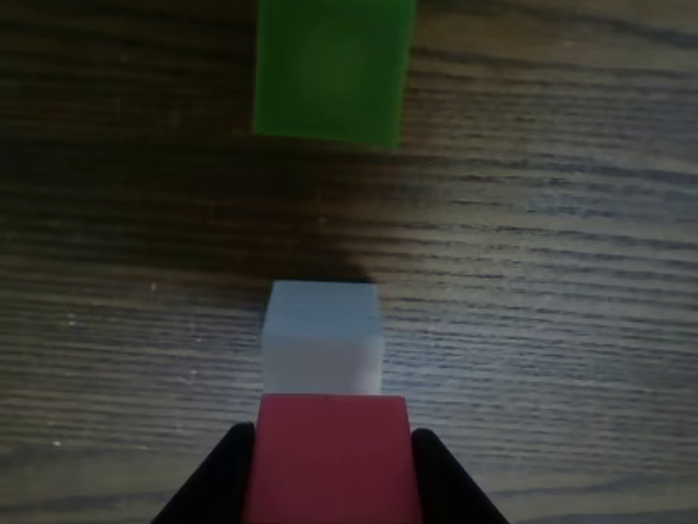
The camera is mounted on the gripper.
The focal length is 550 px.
- Estimate the extra distance from the camera to pixel (641,43) compared with pixel (280,433).
- 1.2 inches.
- Is pixel (85,326) nearer than 3 inches to the camera or not?
- No.
- what is distance between pixel (72,141) and pixel (224,173)
- 1.4 inches.
- Let me know the depth of pixel (39,139).
- 4.8 inches.
